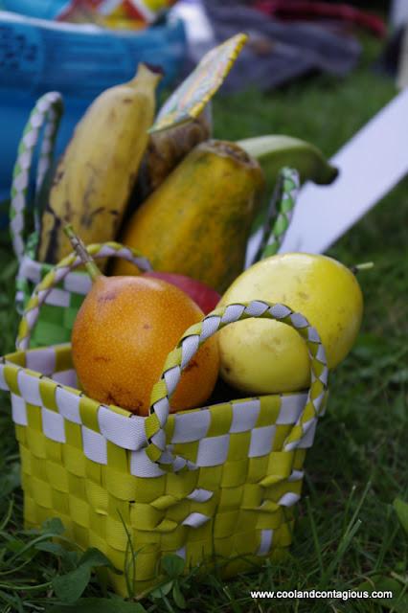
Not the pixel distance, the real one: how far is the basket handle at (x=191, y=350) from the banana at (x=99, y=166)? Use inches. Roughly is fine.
About 8 inches.
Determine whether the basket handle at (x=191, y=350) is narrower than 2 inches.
No.
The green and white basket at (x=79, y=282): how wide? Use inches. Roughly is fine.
About 5 inches.
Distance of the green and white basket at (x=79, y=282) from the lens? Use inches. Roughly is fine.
About 25 inches.
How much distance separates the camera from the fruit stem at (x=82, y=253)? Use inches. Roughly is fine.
About 23 inches.
